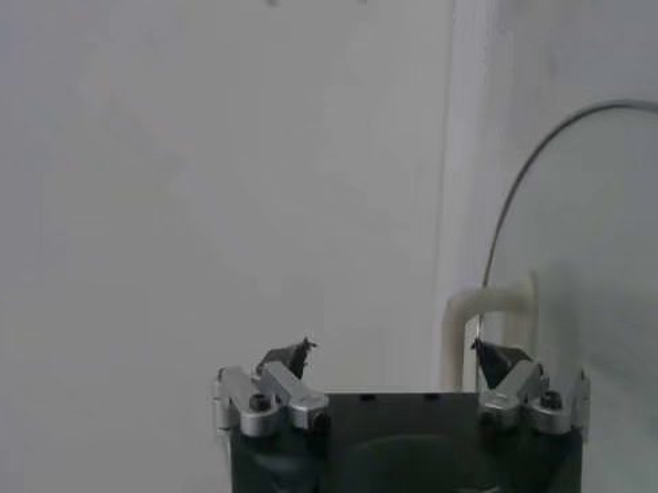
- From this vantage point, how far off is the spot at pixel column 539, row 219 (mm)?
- I'd say 294 mm.
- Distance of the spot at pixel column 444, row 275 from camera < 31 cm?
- No
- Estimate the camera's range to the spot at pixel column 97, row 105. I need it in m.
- Roughly 0.524 m.
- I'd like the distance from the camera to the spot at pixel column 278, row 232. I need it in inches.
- 20.9 in.
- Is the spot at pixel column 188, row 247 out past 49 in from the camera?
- No
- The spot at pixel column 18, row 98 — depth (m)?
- Roughly 0.519 m.
